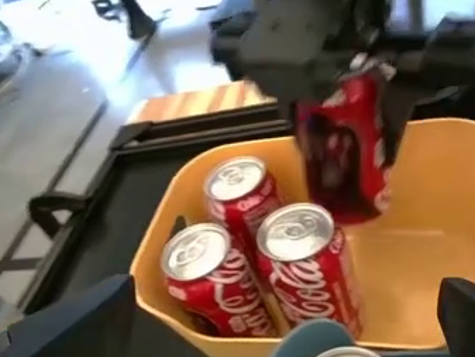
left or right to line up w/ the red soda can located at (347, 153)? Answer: right
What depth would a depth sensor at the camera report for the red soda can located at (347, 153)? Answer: 30.4 cm
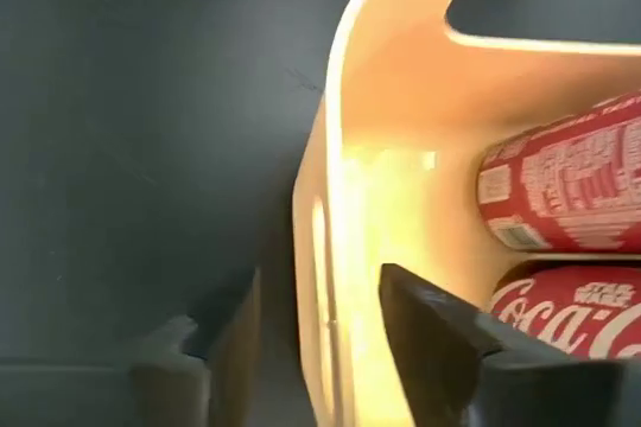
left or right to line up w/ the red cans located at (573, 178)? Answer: right
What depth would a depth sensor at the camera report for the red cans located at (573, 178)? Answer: 15.1 cm
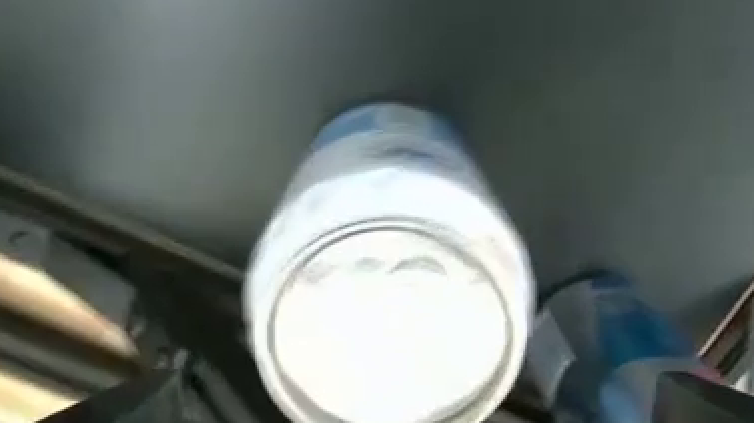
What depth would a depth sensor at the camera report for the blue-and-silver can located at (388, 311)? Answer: 15.4 cm
